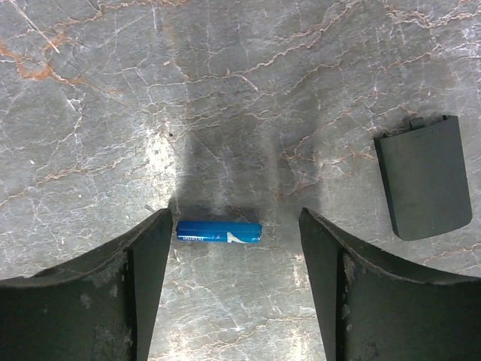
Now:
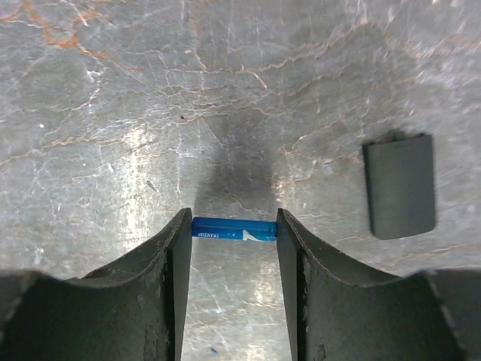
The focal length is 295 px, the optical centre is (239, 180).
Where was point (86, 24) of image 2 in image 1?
[58, 51]
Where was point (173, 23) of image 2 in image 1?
[146, 35]
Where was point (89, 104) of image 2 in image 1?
[75, 134]
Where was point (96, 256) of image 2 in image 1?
hidden
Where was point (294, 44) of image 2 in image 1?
[283, 36]
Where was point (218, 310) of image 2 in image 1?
[237, 328]
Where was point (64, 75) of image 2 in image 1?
[45, 107]
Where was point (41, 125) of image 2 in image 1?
[32, 162]
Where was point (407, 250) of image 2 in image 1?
[440, 248]
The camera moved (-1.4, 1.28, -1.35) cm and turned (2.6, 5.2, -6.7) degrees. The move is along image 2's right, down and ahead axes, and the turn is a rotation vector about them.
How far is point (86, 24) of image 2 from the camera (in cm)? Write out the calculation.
In image 1: (58, 51)
Lens distortion: small
With the camera's turn undone = (58, 51) rotated by (-2.6, -5.2, 6.7) degrees = (40, 37)
Shift in x = 40 - 86 = -46 px
Pixels from centre = 40 - 239 = -199 px
Depth = (focal length × move right - pixels from centre × move ahead) / shift = (295 × (-1.4) - (-199) × (-1.35)) / (-46) = (-413 - 268.65) / (-46) = -681.65 / (-46) = 14.8 cm
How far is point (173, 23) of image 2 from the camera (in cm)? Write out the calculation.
In image 1: (146, 35)
Lens distortion: small
With the camera's turn undone = (146, 35) rotated by (-2.6, -5.2, 6.7) degrees = (135, 36)
Shift in x = 135 - 173 = -38 px
Pixels from centre = 135 - 239 = -104 px
Depth = (focal length × move right - pixels from centre × move ahead) / shift = (295 × (-1.4) - (-104) × (-1.35)) / (-38) = (-413 - 140.4) / (-38) = -553.4 / (-38) = 14.6 cm
